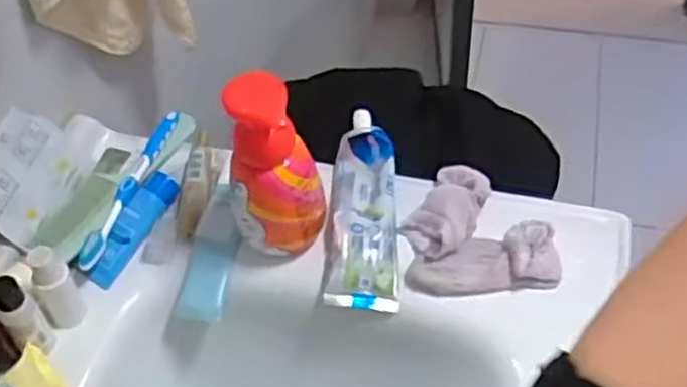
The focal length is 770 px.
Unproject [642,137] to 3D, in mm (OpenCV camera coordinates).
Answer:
(738, -138, 1936)

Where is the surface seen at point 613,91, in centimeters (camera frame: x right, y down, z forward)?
(66.6, -25.2, 192.2)

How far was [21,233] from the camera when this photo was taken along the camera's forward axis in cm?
63.0

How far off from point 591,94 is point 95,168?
1.519m

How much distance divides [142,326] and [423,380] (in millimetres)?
231

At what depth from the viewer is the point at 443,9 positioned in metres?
2.070

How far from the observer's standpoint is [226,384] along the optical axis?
65.0 centimetres

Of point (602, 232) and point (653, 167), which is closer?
point (602, 232)

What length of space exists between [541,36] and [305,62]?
1.971 ft

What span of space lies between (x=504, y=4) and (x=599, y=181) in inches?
19.76

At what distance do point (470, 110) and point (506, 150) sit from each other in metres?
0.083

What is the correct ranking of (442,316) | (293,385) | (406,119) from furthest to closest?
(406,119) > (293,385) > (442,316)

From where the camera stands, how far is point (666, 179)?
1.945 m

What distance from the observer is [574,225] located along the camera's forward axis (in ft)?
2.018

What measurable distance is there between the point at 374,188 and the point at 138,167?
0.207 m

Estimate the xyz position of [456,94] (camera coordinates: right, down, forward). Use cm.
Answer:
(17.9, -15.7, 122.8)

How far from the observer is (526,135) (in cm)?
120.2

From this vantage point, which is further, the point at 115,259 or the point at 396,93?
the point at 396,93

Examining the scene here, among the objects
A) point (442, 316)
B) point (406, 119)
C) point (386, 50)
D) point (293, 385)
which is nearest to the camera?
point (442, 316)

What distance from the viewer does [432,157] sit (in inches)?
47.35

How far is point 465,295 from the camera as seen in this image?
594mm

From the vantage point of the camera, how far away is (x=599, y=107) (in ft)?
6.379

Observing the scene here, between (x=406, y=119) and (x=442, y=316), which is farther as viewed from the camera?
(x=406, y=119)
